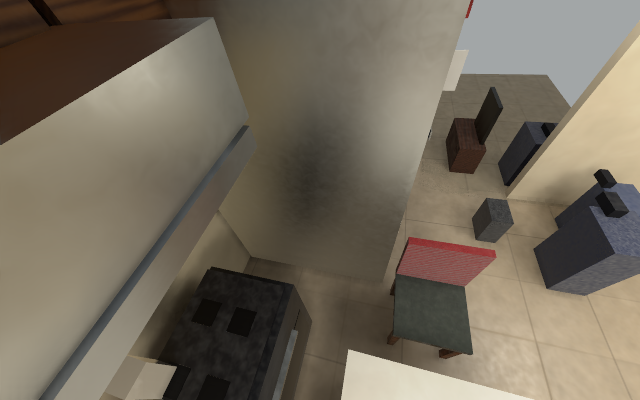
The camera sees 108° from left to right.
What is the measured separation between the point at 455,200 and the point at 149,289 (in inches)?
119.59

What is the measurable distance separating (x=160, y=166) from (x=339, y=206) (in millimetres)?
1142

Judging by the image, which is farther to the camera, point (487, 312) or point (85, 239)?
point (487, 312)

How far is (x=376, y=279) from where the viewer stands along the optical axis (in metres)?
2.230

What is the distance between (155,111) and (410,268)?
172.3 cm

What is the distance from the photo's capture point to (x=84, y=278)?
0.324 metres

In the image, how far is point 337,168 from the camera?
1.228 metres

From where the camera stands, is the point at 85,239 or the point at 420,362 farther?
the point at 420,362

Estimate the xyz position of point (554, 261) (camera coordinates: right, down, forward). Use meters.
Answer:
(2.030, 0.532, 2.046)

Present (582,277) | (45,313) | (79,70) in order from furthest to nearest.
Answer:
1. (582,277)
2. (79,70)
3. (45,313)

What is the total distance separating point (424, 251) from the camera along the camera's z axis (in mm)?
1478

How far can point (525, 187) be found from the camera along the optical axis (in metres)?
2.560

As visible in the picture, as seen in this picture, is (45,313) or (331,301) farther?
(331,301)

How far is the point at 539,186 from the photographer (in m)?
2.508

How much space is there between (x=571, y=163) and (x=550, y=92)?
274.0 cm

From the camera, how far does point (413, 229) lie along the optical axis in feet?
8.498

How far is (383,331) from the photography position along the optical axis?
2005 mm

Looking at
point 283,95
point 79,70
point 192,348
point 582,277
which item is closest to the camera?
point 79,70

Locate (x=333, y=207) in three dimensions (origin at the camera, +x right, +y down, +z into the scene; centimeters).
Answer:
(8.6, 4.8, 150.3)

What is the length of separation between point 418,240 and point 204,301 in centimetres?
129.3

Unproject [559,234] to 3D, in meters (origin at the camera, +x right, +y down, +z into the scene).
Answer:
(2.058, 0.296, 2.031)

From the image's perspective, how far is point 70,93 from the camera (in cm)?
30.4

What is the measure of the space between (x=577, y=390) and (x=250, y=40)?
2932mm
